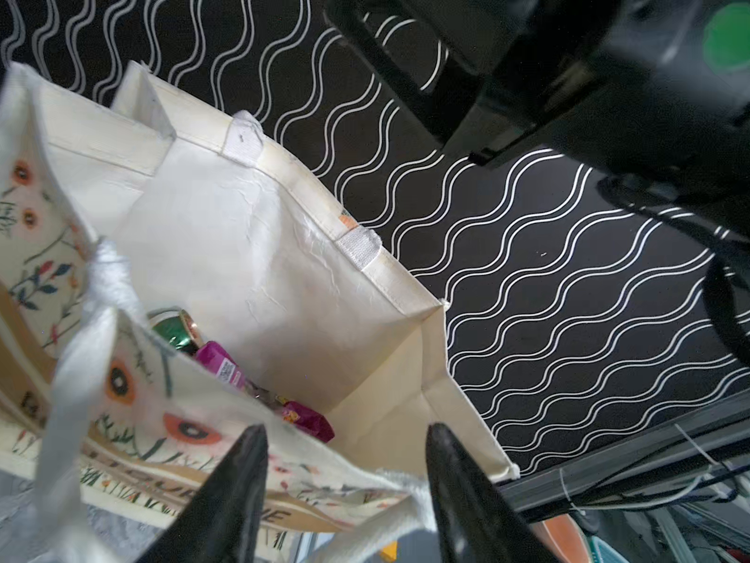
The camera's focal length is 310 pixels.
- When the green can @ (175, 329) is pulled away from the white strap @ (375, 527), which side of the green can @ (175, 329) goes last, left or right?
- Right
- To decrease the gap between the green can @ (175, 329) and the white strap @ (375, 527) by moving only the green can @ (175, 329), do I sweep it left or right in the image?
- Right
